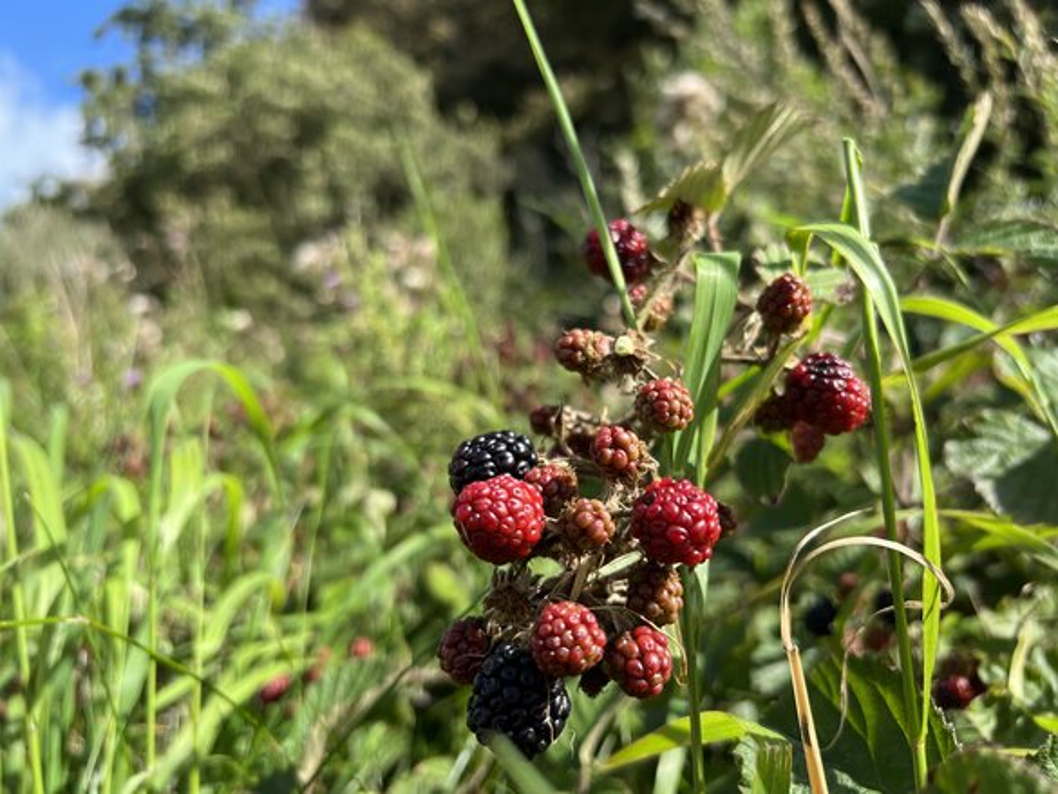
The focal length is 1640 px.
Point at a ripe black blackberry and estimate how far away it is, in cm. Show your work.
Location: (518, 702)
Opposite edges: (483, 664), (554, 740)
Span in pixels = sqrt((554 - 483)**2 + (740 - 664)**2) = 104 px
Physical span ~ 2.0 cm
Depth = focal length * physical span / span in pixels = 1640 * 2.0 / 104 = 31.5 cm
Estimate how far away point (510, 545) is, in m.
0.313
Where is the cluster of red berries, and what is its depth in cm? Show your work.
Location: (579, 532)
Opposite edges: (525, 753), (644, 239)
Span in pixels = sqrt((644 - 525)**2 + (753 - 239)**2) = 528 px
Physical span ~ 10.4 cm
Depth = focal length * physical span / span in pixels = 1640 * 10.4 / 528 = 32.3 cm
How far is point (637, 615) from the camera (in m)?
0.319
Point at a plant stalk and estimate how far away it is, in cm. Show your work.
Location: (887, 465)
Opposite edges: (849, 140), (919, 785)
Span in pixels = sqrt((919 - 849)**2 + (785 - 140)**2) = 649 px
Physical span ~ 13.2 cm
Depth = focal length * physical span / span in pixels = 1640 * 13.2 / 649 = 33.4 cm
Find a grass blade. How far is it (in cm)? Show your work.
Location: (706, 355)
Opposite edges: (697, 482), (718, 254)
Span in pixels = sqrt((718 - 697)**2 + (482 - 254)**2) = 229 px
Physical span ~ 4.8 cm
Depth = focal length * physical span / span in pixels = 1640 * 4.8 / 229 = 34.4 cm
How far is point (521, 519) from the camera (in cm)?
31.2
